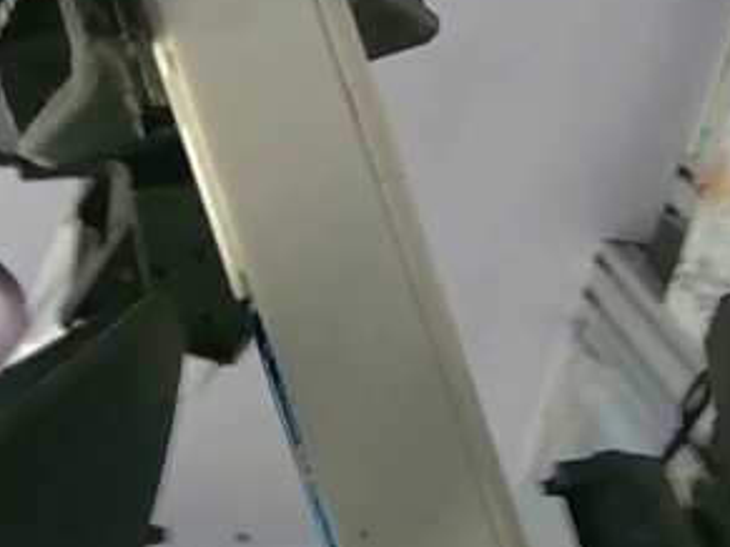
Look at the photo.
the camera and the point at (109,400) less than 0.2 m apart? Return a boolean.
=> true
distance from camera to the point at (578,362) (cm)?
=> about 84.6 cm
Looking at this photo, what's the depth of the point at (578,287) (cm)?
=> about 84.8 cm
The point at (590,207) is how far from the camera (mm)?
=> about 815 mm
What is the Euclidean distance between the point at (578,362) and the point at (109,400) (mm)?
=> about 752 mm
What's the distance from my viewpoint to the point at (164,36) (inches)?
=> about 4.9 in
